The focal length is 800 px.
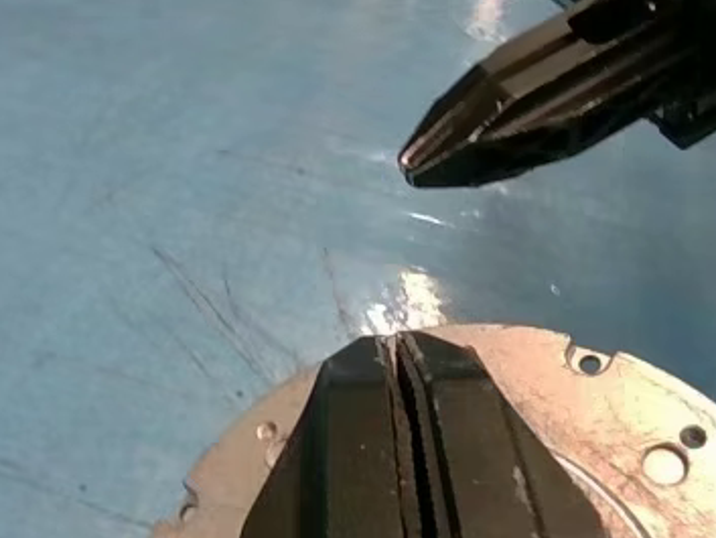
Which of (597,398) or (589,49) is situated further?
(589,49)

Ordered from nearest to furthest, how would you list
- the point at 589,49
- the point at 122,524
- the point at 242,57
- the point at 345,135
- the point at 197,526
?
the point at 197,526 → the point at 122,524 → the point at 589,49 → the point at 345,135 → the point at 242,57

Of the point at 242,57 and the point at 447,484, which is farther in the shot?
the point at 242,57

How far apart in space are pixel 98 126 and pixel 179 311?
0.291 ft

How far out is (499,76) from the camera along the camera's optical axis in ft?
0.610

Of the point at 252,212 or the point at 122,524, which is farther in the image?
the point at 252,212

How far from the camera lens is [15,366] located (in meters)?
0.176

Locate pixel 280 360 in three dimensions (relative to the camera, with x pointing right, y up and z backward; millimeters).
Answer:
(-18, -22, -190)

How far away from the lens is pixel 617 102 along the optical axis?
0.601 feet

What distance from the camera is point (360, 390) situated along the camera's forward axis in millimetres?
82

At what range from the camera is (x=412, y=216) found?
0.241 meters

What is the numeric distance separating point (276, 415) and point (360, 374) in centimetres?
3.9

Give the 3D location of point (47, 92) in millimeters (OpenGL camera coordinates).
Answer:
(-105, 60, -264)

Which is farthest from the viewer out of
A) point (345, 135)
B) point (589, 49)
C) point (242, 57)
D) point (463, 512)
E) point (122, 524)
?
point (242, 57)

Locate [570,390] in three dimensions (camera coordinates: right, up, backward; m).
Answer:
(0.030, -0.017, -0.116)

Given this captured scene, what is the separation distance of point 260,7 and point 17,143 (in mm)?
138

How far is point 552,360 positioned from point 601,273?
123 millimetres

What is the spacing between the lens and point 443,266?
22.5cm

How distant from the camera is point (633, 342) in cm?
21.5

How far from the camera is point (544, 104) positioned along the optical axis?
0.182 m

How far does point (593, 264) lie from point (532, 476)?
17.4cm

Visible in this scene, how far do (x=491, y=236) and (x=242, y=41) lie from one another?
137mm

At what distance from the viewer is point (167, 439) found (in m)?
0.169
